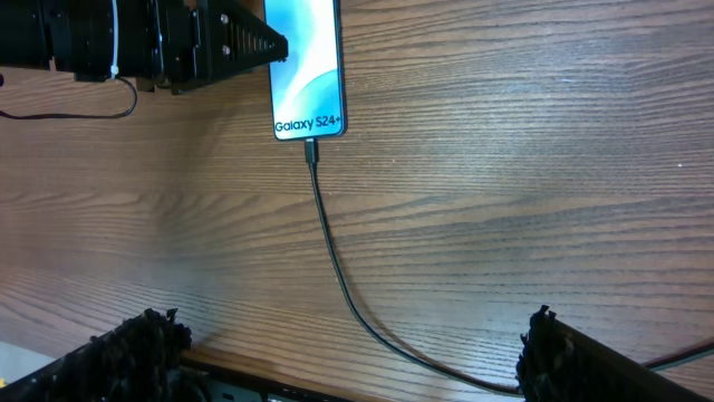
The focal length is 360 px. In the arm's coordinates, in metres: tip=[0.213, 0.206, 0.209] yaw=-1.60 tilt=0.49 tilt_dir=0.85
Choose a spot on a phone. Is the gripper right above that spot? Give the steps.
Phone: at (306, 77)
Where the gripper would land: (455, 212)
Offset right in the picture ≈ -0.135 m
Offset up in the picture ≈ 0.115 m
Picture right, in the arm's axes = (cos(yaw), sin(yaw)) = (cos(-1.60), sin(-1.60)) = (-0.029, -1.000)
Picture up, in the arm's axes = (-sin(yaw), cos(yaw)) = (1.000, -0.029)
Move = offset right × picture right + offset up × picture up = -0.135 × (-0.029, -1.000) + 0.115 × (1.000, -0.029) = (0.119, 0.132) m
Goal = tip + move = (0.213, 0.206) + (0.119, 0.132) = (0.332, 0.338) m
Distance to move = √(0.119² + 0.132²) = 0.178 m
Lined up (within 0.02 m)? 0.178 ≥ 0.02, so no
